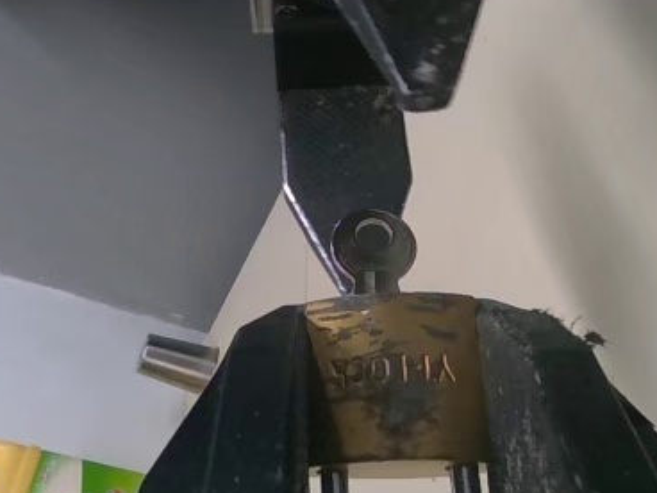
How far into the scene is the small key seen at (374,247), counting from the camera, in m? 0.110 m
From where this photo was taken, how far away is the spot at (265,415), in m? 0.069 m
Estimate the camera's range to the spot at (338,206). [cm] 12.5 cm
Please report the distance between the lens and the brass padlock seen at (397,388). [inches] 3.4 in
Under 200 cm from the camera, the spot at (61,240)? yes
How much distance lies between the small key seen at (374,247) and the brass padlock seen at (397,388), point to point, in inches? 1.1 in
